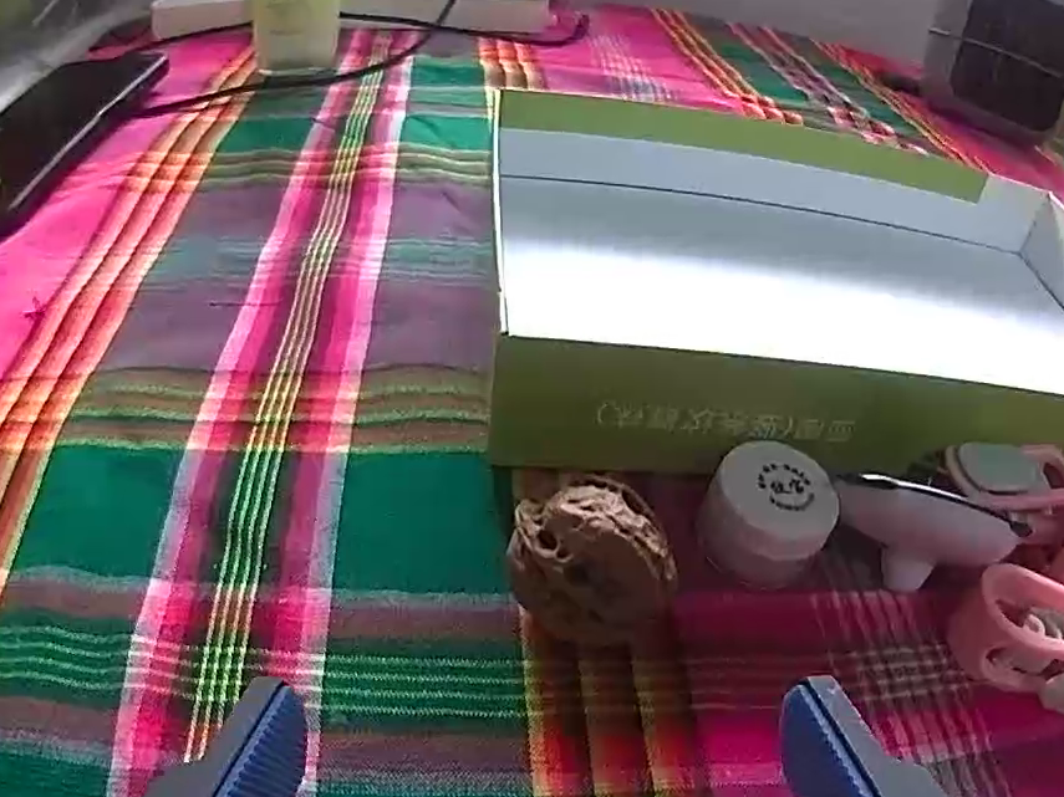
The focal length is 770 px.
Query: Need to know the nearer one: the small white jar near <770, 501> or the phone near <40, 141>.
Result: small white jar
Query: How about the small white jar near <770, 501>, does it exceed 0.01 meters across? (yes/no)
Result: Yes
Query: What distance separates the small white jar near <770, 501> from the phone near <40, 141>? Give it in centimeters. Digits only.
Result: 31.5
